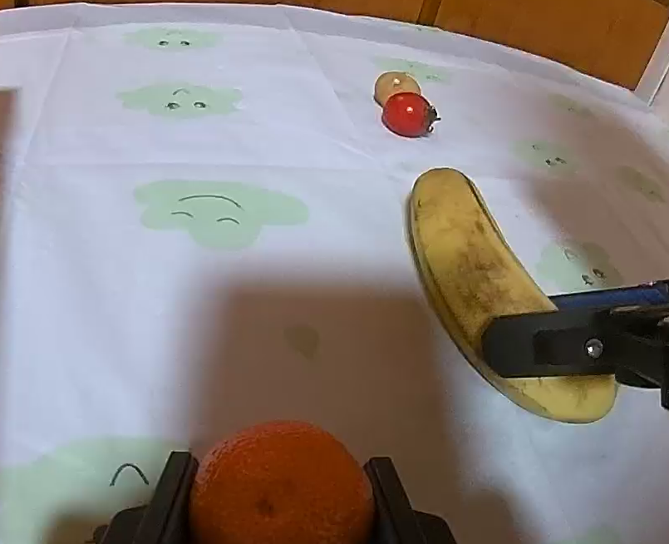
| the surface at (497, 258) farther than the orange at (280, 508) by (centimeters) | 8.5 |
| the cloth at (116, 271) z-depth (centimeters) | 16.2 |
| farther object (the surface at (425, 228) | the tomato at (407, 115)) | tomato at (407, 115) |
| viewer distance to the surface at (477, 2) (centimeters) | 48.6 |
| depth at the surface at (285, 54) (centimeters) | 33.5 |
| depth reading for the surface at (17, 442) (centimeters) | 11.0 |
